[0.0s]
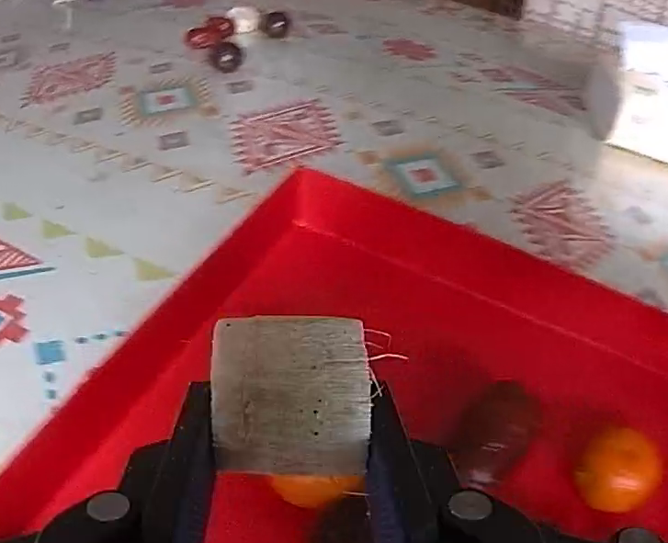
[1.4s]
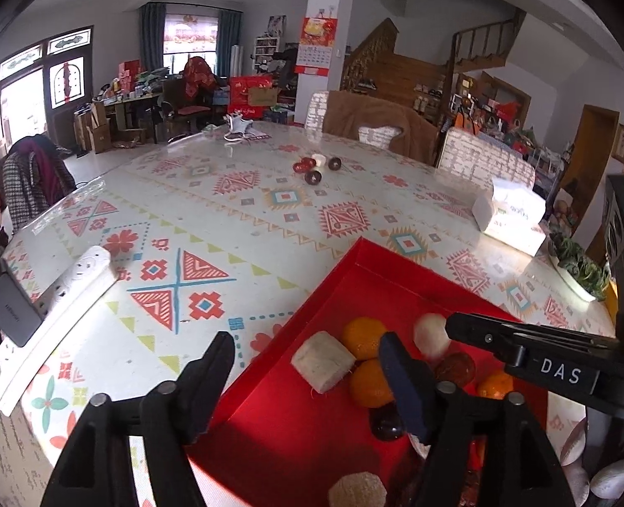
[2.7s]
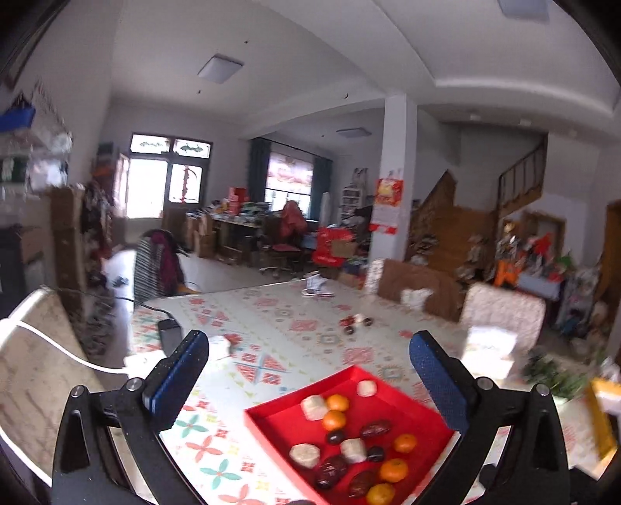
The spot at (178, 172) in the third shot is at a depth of 4.414 m.
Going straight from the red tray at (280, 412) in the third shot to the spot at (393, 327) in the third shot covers 0.475 m.
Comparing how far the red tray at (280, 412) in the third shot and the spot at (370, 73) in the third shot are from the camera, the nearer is the red tray at (280, 412) in the third shot.
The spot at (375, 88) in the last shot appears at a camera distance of 2.627 m.
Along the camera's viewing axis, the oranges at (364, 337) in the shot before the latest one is 0.165 m out.
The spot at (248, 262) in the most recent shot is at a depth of 4.039 m.
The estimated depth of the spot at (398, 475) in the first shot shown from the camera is 0.088 m.
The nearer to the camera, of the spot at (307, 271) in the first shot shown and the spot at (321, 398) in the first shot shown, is the spot at (321, 398) in the first shot shown.
